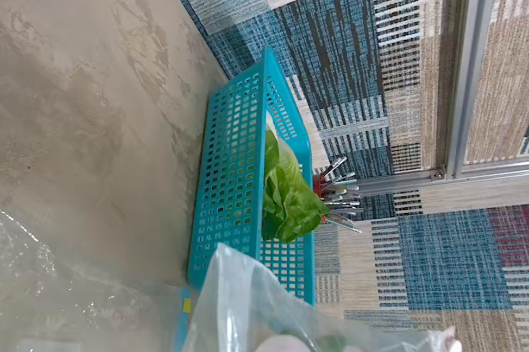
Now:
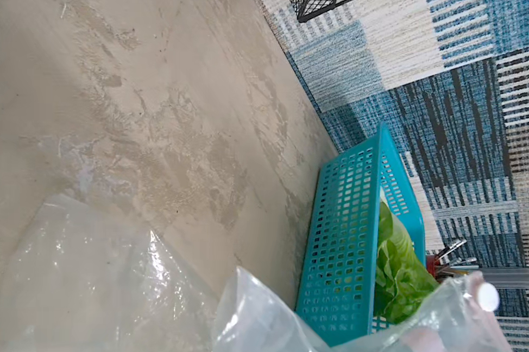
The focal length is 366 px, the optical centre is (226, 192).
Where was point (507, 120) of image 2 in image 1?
[380, 40]
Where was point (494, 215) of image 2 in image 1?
[369, 131]
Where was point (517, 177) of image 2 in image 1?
[388, 95]
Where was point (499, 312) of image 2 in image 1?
[373, 216]
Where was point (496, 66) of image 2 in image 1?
out of view
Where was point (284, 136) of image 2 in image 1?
[165, 64]
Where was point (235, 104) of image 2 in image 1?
[97, 27]
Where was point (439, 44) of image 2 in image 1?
out of view
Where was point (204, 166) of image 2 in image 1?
[60, 108]
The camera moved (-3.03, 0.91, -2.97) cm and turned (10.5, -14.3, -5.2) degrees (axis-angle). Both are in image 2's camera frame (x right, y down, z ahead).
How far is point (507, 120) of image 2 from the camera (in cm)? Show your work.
In image 1: (380, 40)
Lens distortion: small, but non-square pixels can throw off triangulation
Depth by eye ≈ 56.6 cm
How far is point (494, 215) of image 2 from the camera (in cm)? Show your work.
In image 1: (369, 131)
Lens distortion: small
Corrected for the turn = (369, 131) rotated by (-10.5, 14.3, 5.2) degrees = (489, 214)
Disparity in x = 489 - 494 = -5 px, too small to triangulate
Depth by eye ≈ 72.1 cm
